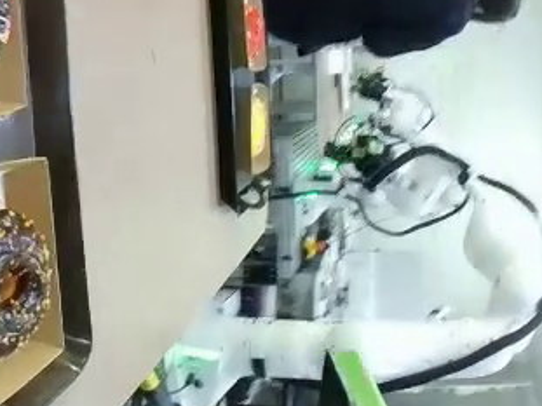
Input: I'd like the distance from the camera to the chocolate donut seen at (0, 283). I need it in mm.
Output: Approx. 360mm
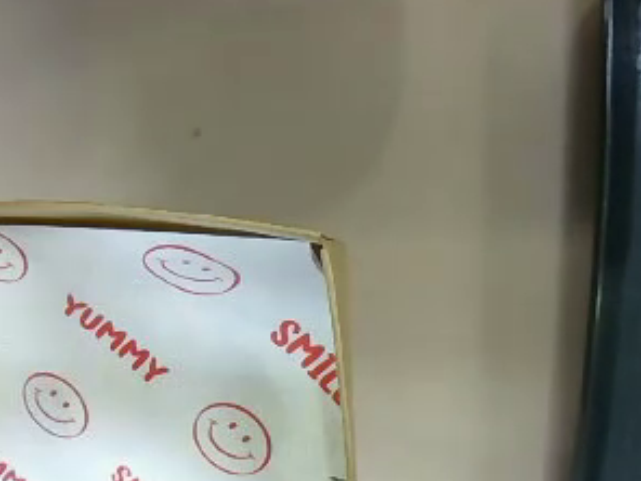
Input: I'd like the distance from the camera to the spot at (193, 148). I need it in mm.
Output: Approx. 302mm
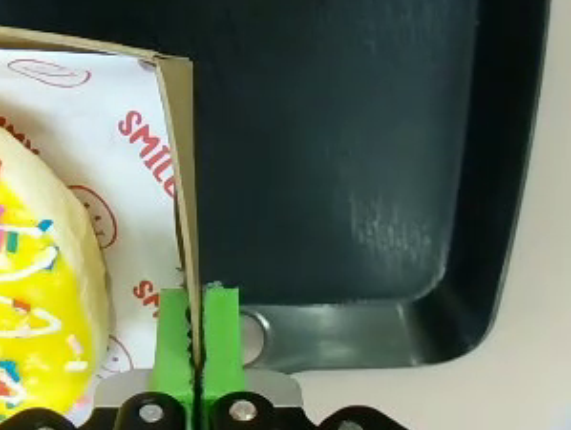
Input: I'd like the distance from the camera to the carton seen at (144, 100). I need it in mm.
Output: Approx. 133mm
